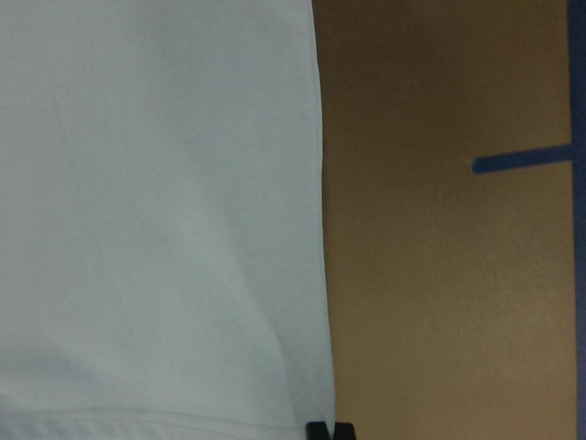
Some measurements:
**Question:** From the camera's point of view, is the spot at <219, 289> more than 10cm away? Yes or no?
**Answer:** yes

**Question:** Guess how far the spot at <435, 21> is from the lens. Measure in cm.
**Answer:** 24cm

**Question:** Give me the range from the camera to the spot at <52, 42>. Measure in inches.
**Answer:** 11in

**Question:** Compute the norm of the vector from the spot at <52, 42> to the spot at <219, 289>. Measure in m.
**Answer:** 0.20m

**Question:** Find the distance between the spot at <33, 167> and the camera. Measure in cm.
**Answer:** 30cm

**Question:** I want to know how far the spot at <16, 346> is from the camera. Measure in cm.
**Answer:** 31cm

